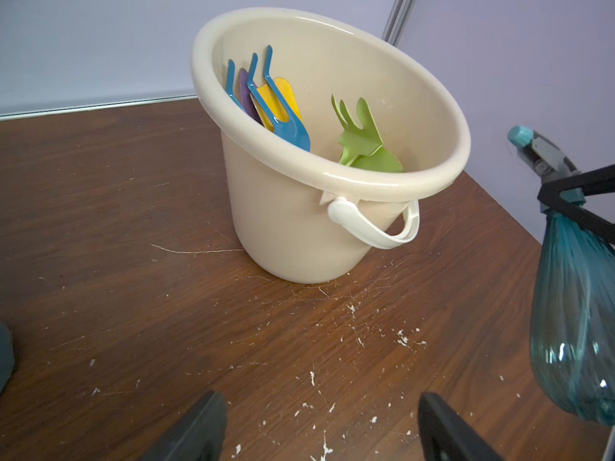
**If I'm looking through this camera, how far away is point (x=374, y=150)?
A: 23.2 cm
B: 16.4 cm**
A: 23.2 cm

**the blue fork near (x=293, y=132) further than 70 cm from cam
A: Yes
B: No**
B: No

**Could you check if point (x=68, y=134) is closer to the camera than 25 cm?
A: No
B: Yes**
A: No

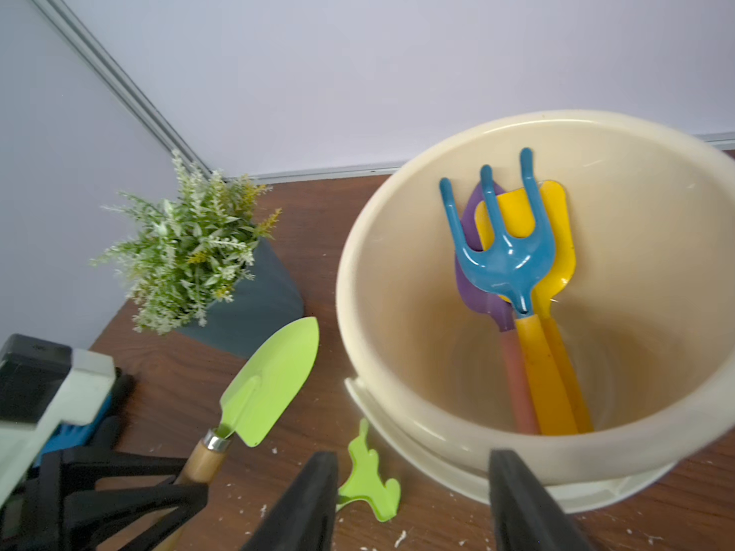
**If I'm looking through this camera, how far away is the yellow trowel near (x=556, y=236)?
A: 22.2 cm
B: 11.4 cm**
A: 22.2 cm

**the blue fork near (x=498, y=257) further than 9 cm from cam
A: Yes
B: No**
A: Yes

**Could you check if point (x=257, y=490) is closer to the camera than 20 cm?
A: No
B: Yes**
A: No

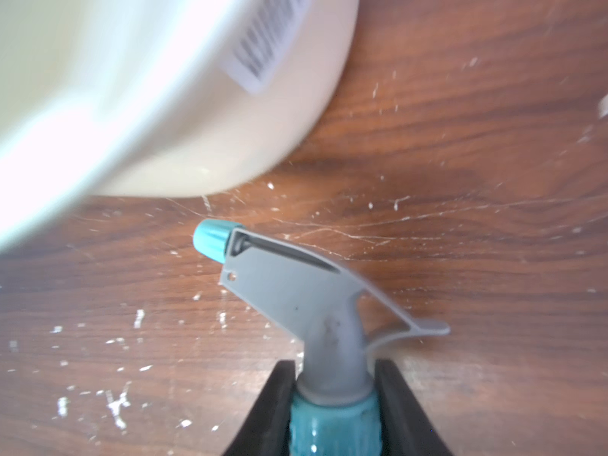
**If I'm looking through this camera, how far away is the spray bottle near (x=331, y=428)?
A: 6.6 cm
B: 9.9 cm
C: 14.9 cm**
A: 6.6 cm

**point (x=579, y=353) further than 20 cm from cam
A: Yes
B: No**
B: No

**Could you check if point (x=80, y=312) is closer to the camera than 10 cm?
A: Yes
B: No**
B: No

